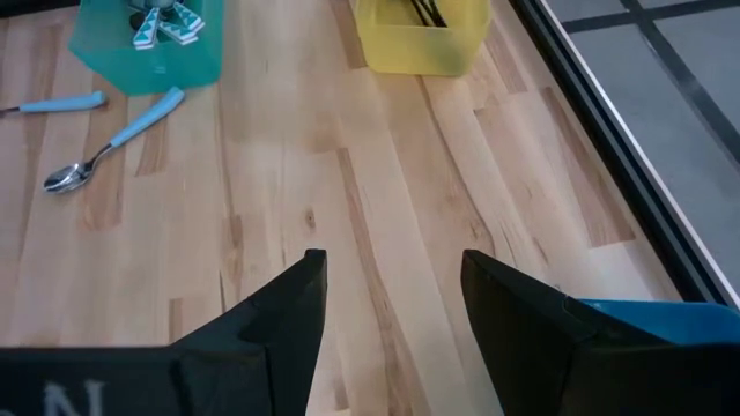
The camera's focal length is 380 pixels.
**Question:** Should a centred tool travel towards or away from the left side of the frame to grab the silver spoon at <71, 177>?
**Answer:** Towards

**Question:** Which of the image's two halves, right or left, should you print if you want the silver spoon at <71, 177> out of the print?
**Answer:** Right

